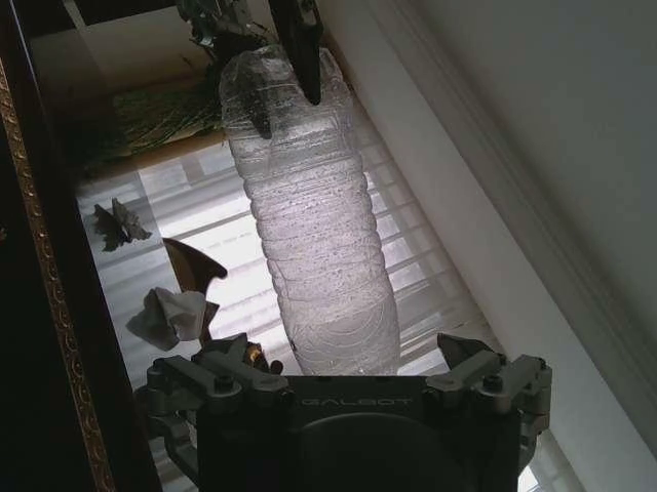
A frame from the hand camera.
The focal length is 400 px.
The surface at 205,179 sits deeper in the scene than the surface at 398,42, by fifty-eight centimetres.
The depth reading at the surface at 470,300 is two hundred seventy-six centimetres.
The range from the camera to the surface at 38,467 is twenty-eight centimetres.
